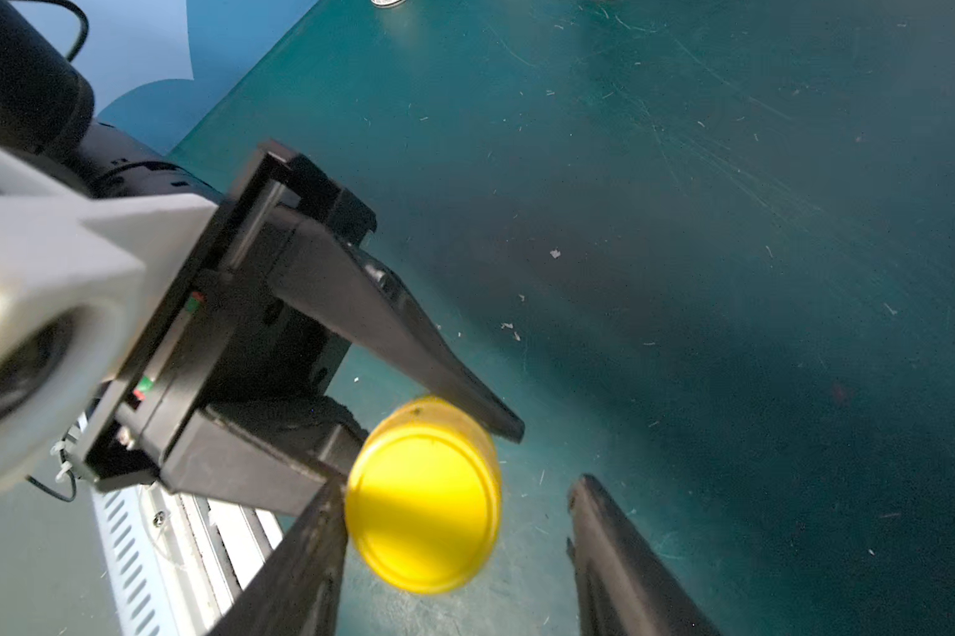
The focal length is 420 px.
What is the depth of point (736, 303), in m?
0.25
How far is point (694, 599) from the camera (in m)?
0.21
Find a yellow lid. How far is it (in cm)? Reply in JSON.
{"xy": [424, 496], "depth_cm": 8.5}
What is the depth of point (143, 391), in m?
0.12
